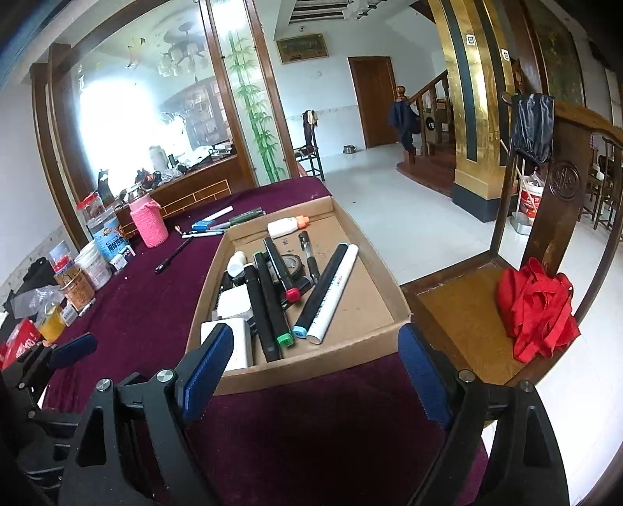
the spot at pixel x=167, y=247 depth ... 52.9 centimeters.
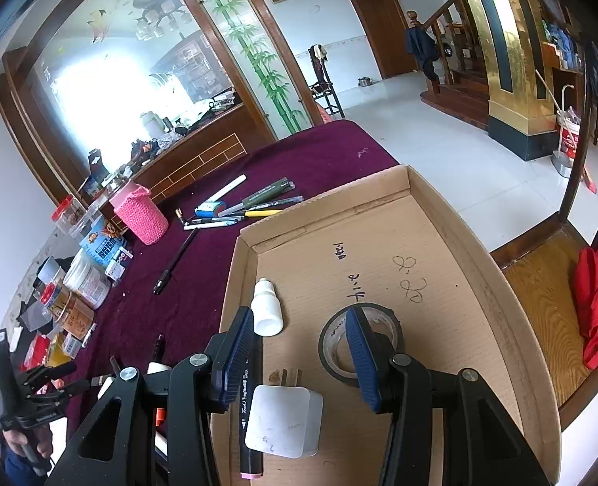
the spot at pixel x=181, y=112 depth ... 103.9 centimeters.
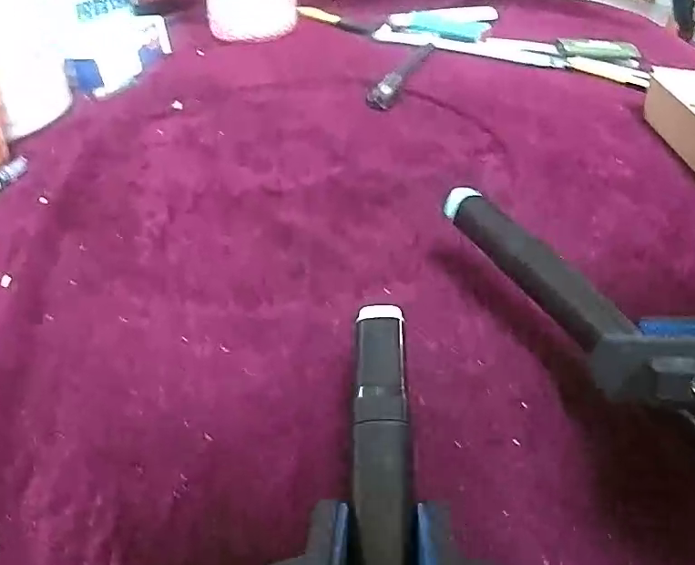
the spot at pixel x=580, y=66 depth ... 40.5 centimeters.
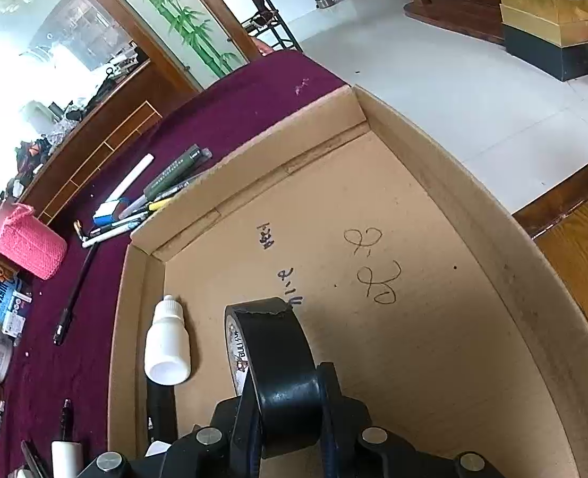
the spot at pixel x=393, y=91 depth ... 164.3 centimeters.
